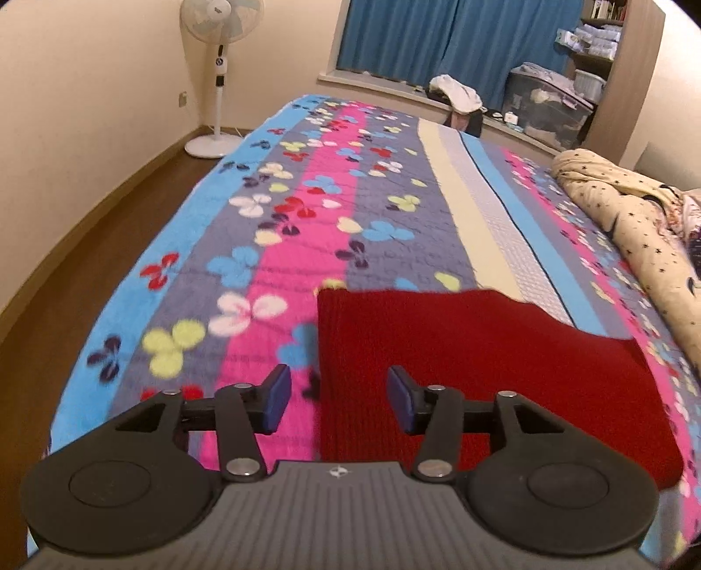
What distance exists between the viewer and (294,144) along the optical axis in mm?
750

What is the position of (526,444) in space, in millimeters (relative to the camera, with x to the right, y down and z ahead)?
(44, 36, 62)

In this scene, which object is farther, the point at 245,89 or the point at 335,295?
the point at 245,89

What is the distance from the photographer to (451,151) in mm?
1045

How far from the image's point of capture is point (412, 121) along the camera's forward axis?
1.261 m

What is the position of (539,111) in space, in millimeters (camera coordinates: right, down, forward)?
(1362, -1256, 1686)

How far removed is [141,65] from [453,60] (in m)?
2.138

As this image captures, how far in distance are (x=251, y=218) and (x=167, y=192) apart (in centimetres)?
120.0

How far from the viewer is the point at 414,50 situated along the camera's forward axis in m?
1.953

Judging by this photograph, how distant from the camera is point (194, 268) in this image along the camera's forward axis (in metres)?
0.370

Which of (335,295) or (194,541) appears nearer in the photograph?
(194,541)

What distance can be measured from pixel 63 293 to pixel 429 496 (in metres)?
1.260

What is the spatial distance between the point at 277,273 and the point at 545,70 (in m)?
2.538

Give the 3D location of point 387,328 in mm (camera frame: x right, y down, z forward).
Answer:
(45, 34, 322)

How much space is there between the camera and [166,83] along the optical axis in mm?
1284

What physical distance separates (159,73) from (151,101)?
0.157m

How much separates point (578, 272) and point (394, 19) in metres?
2.336

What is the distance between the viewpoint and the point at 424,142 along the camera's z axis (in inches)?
40.80

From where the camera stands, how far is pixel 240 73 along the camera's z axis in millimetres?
1584

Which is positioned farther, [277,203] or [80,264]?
[80,264]

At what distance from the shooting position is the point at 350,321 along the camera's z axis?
0.325 m

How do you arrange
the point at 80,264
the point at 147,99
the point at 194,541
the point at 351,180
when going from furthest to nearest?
the point at 147,99 → the point at 80,264 → the point at 351,180 → the point at 194,541

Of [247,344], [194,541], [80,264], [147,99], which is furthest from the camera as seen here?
[147,99]
